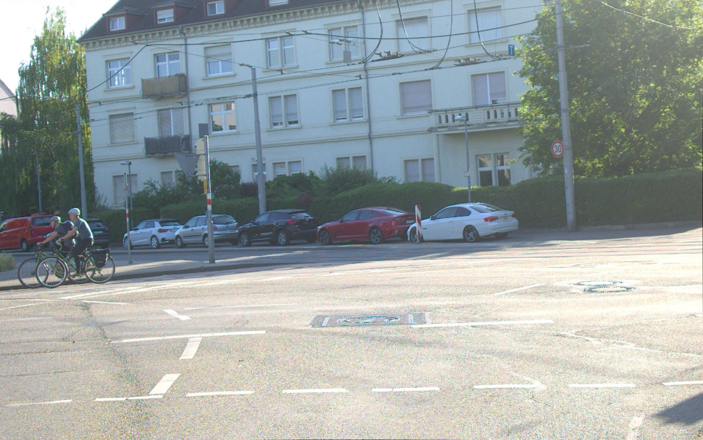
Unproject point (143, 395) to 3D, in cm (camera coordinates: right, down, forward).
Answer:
(-158, 137, 964)

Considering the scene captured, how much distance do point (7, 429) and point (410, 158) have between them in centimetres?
6288

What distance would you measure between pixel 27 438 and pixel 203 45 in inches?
2797

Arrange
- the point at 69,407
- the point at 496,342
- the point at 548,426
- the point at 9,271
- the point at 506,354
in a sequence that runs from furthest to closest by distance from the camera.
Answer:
the point at 9,271
the point at 496,342
the point at 506,354
the point at 69,407
the point at 548,426

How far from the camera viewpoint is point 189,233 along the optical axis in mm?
58555

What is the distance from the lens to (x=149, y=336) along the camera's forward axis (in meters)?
13.5

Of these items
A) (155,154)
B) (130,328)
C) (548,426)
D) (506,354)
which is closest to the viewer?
(548,426)

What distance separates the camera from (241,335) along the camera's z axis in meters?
13.1

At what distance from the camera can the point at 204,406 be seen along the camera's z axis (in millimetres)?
8985

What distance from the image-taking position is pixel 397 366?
421 inches

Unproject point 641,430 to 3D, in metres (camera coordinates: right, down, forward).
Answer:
(1.85, 1.36, 7.97)

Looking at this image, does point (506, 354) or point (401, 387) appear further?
point (506, 354)

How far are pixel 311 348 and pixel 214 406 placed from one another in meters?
3.10

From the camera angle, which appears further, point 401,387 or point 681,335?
point 681,335

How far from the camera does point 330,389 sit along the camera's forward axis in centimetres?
962

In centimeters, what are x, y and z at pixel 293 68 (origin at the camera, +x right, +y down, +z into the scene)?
(-328, -867, 7454)

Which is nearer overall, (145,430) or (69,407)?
(145,430)

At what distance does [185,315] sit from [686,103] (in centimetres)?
3617

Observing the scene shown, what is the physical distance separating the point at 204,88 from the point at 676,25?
37113 mm

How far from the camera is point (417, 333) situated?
12.8 meters

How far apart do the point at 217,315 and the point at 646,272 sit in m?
7.65

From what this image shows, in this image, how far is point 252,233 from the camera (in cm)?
5512

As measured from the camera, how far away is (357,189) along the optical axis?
55.5 m
